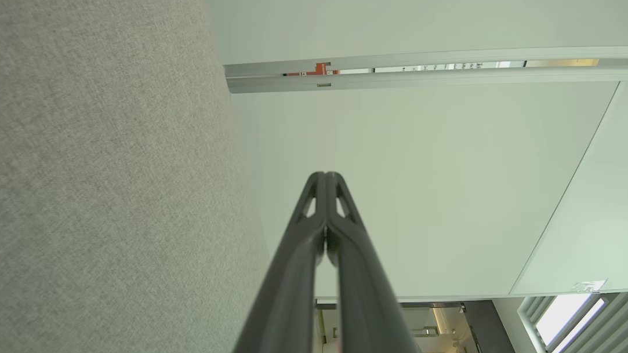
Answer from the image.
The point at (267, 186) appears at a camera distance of 88.8 cm.
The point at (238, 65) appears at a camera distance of 68.3 cm.
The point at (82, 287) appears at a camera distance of 15.9 cm.
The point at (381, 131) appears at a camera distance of 76.2 cm.
